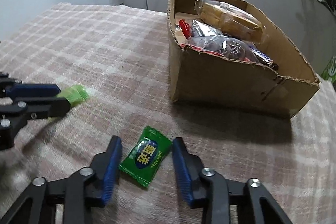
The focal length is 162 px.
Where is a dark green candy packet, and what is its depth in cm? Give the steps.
Pixel: (145, 158)
Edge pixels: (133, 147), (160, 165)
Size in pixels = √((160 - 133)² + (165 - 147)²) = 32 px
Real size ≈ 2.3 cm
Distance from the camera = focal length · real size / size in pixels = 162 · 2.3 / 32 = 11.6 cm
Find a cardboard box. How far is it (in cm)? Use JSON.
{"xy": [235, 84], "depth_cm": 10.7}
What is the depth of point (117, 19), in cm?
27.2
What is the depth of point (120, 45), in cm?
21.4
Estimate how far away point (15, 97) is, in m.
0.115
